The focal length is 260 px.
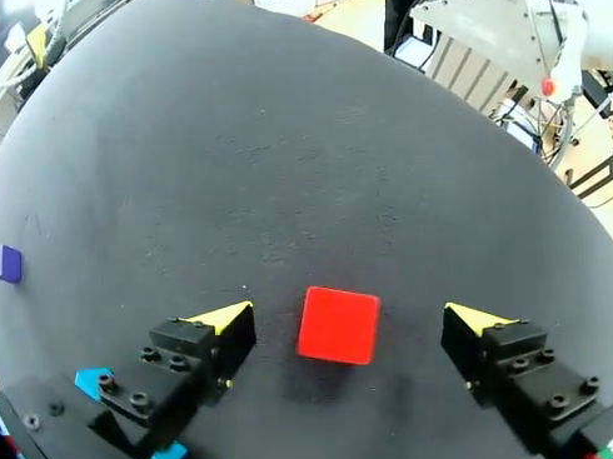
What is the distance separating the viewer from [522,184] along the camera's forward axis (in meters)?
0.152

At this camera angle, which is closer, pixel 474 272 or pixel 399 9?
pixel 474 272

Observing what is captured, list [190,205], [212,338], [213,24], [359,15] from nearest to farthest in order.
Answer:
[212,338] → [190,205] → [213,24] → [359,15]

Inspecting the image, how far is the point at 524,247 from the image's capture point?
13.8 centimetres

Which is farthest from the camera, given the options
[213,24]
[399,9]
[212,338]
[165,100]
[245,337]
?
[399,9]

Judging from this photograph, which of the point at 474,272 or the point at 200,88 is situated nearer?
the point at 474,272

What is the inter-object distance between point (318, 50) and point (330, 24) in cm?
169.3

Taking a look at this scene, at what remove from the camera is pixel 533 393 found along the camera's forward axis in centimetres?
3.6

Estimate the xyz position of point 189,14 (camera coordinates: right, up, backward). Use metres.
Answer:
(-0.175, 0.279, -0.240)

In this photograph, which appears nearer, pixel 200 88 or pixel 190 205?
pixel 190 205

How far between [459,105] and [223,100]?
19.5 cm

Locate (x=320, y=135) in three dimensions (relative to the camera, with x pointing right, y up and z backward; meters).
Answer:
(0.009, 0.062, -0.168)

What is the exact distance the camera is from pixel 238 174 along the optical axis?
16.1 centimetres

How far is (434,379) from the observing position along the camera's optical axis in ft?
0.392

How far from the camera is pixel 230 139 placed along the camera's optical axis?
17.0 centimetres

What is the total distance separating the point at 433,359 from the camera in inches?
4.85

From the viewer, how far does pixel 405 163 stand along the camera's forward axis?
16.0 cm

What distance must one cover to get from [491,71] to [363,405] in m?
0.532

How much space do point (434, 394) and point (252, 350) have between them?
106 millimetres

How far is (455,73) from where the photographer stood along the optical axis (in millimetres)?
385

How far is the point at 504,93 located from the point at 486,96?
0.139 ft

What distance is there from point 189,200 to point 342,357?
0.418ft

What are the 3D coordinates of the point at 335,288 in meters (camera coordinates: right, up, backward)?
(0.015, -0.032, -0.139)
